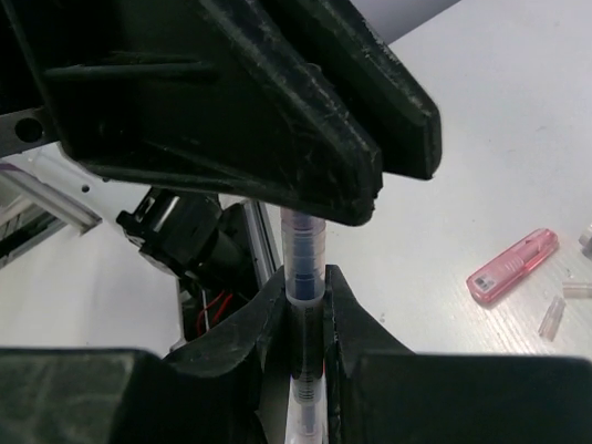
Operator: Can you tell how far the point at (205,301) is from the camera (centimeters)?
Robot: 50.9 cm
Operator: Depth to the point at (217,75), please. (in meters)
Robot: 0.079 m
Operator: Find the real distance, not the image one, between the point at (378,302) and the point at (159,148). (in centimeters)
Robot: 33.1 cm
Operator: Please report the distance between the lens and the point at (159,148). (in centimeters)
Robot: 10.7 cm
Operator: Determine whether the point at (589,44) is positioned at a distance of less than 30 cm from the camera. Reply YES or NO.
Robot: NO
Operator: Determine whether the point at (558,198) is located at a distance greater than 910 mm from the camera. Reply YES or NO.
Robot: NO
